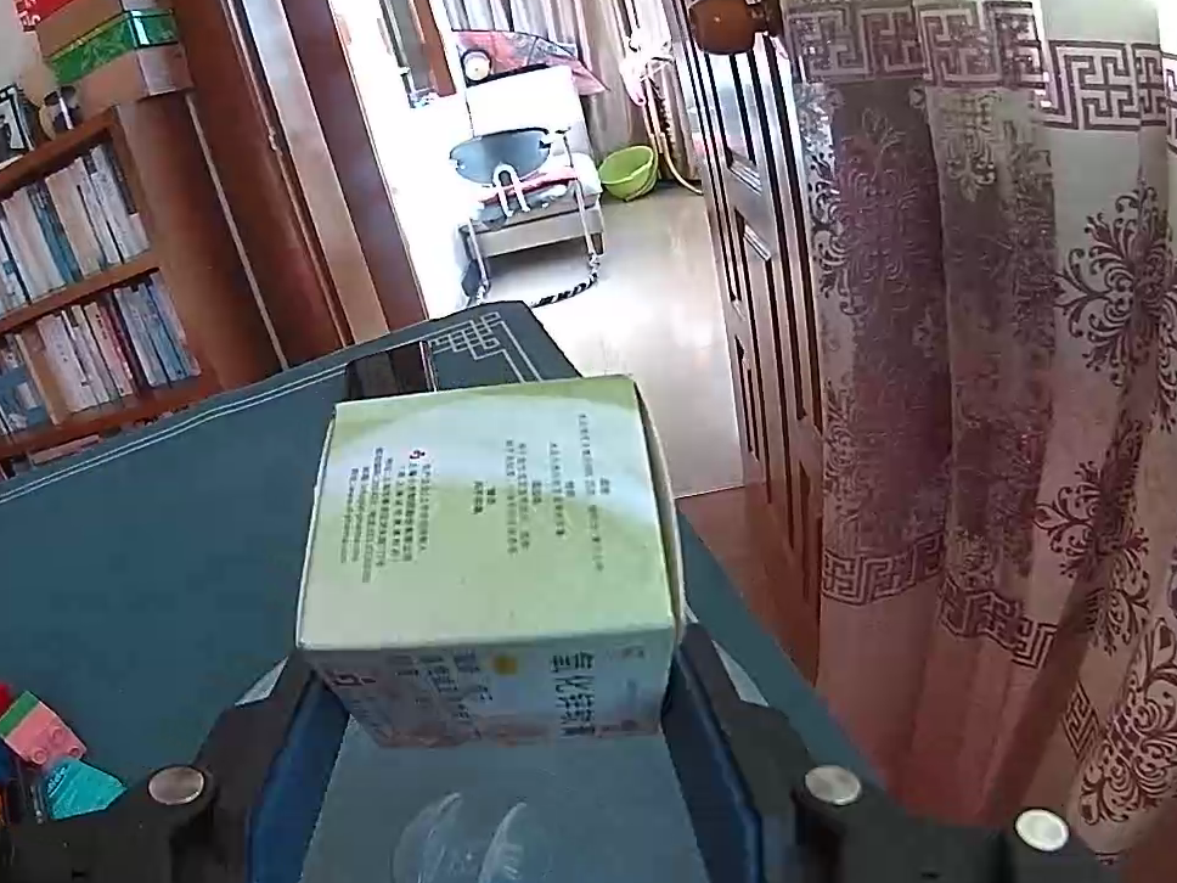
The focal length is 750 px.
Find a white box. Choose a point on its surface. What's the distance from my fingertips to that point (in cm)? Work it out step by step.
Where the fingertips would meet: at (509, 658), depth ≈ 12.9 cm
White box: at (493, 583), depth ≈ 9.4 cm
Forward = object depth − fingertip depth = 9.4 − 12.9 = -3.5 cm
Right of the fingertips ≈ -0.2 cm
Down from the fingertips ≈ -2.0 cm
Straight-line distance = √(forward² + right² + down²) = √((-3.5)² + (-0.2)² + (-2.0)²) = 4.0 cm
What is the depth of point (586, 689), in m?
0.100
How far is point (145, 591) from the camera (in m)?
0.433
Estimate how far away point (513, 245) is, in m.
3.119
